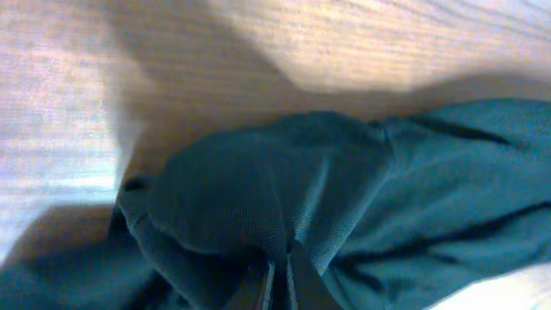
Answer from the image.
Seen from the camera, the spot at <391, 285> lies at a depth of 26 cm.
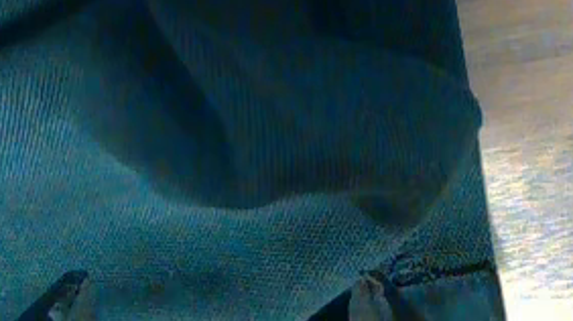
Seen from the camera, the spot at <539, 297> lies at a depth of 14 cm.
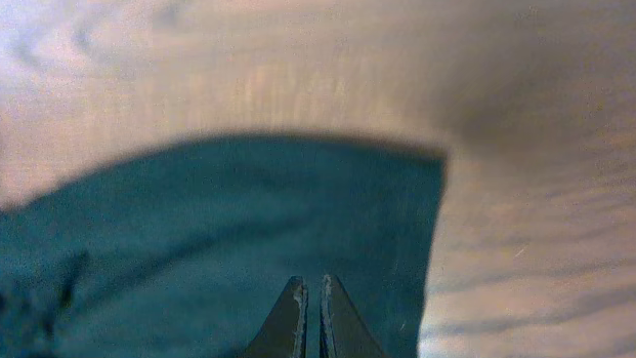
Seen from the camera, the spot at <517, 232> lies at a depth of 18 cm.
